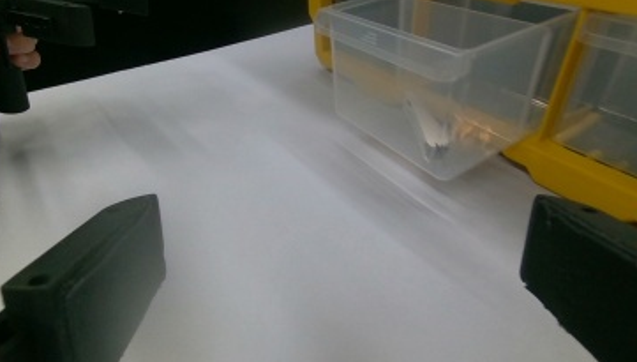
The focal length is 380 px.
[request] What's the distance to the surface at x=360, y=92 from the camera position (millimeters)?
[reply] about 263 mm
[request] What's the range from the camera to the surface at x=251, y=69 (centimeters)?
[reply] about 44.9 cm
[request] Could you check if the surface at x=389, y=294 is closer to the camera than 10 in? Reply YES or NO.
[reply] YES
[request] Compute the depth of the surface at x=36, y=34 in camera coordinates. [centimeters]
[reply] about 22.1 cm
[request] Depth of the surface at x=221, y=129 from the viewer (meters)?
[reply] about 0.341 m
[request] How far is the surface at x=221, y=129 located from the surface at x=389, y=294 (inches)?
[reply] about 8.5 in
